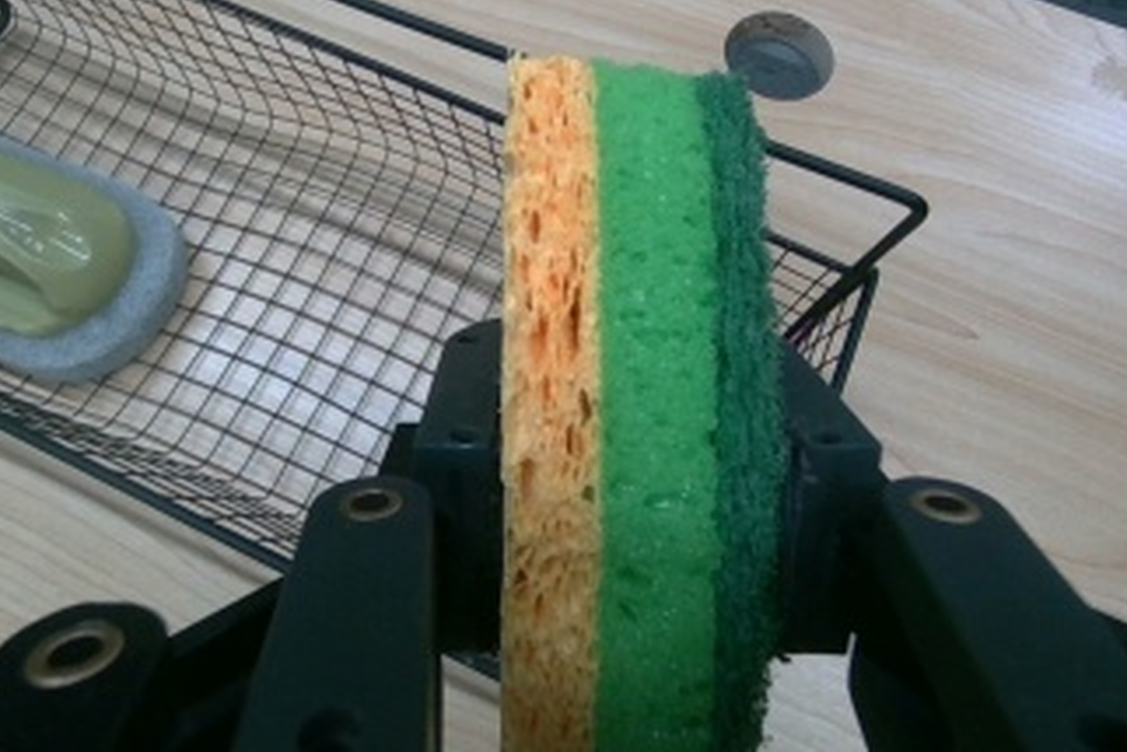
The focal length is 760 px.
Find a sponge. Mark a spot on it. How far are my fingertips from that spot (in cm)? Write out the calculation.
Where the fingertips would meet: pixel (604, 376), depth ≈ 11.2 cm
Sponge: pixel (642, 417), depth ≈ 7.1 cm
Forward = object depth - fingertip depth = 7.1 - 11.2 = -4.1 cm
Right of the fingertips ≈ 0.0 cm
Down from the fingertips ≈ 0.2 cm
Straight-line distance = sqrt(forward^2 + right^2 + down^2) = sqrt((-4.1)^2 + 0.0^2 + 0.2^2) = 4.1 cm
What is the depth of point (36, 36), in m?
0.335
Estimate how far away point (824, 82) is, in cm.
33.8
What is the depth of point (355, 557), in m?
0.064
